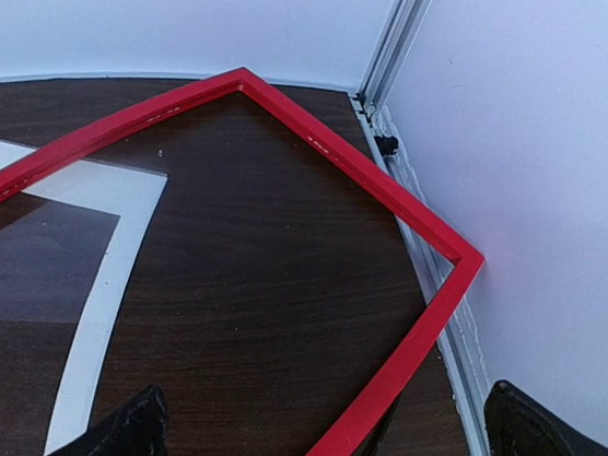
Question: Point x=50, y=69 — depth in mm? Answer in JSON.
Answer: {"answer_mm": 372}

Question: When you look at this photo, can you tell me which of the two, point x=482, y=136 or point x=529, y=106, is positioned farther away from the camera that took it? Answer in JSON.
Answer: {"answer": "point x=482, y=136"}

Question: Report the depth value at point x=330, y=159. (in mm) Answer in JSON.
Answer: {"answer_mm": 364}

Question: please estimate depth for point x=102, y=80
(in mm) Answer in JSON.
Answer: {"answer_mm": 368}

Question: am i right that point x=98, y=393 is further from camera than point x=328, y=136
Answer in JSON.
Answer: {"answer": false}

